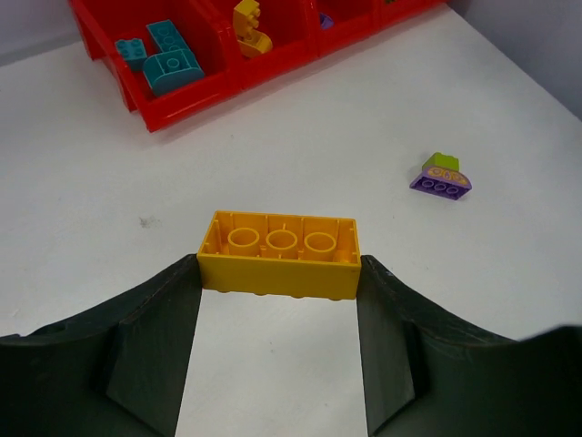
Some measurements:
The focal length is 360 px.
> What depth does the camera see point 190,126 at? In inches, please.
16.3
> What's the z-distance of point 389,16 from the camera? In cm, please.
51.2
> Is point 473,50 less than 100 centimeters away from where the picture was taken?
Yes
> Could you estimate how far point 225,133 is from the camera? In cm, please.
41.9
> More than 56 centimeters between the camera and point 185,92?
No
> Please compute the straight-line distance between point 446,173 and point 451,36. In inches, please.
12.0
